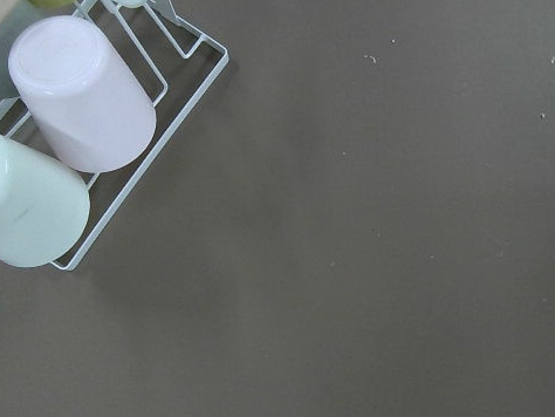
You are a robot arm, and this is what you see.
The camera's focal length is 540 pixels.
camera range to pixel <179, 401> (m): 0.436
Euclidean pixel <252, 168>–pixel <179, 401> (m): 0.197
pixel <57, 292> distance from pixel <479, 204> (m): 0.358
